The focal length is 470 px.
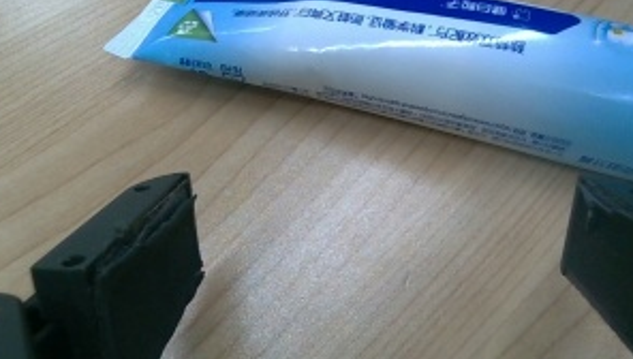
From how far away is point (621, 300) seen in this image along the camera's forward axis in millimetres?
77

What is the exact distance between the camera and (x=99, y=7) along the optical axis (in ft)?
0.54

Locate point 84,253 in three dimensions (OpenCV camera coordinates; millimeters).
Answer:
(-34, 11, 70)

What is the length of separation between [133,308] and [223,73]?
0.253ft

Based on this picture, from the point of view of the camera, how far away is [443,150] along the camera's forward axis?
0.13 meters

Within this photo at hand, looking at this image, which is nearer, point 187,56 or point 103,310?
point 103,310

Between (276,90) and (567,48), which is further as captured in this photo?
(276,90)

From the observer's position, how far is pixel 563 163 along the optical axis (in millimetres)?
132

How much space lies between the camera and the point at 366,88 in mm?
124

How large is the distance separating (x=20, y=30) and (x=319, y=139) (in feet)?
0.34

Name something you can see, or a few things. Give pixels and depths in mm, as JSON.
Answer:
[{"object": "blue-and-white toothpaste tube", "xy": [499, 75], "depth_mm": 112}]

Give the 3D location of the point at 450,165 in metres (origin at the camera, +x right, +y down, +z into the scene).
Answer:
(0.039, -0.004, 0.132)

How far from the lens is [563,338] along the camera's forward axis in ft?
0.35

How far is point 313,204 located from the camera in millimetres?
127

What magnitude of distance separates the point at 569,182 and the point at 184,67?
115mm

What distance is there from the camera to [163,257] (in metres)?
0.08

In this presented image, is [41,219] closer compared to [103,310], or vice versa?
[103,310]
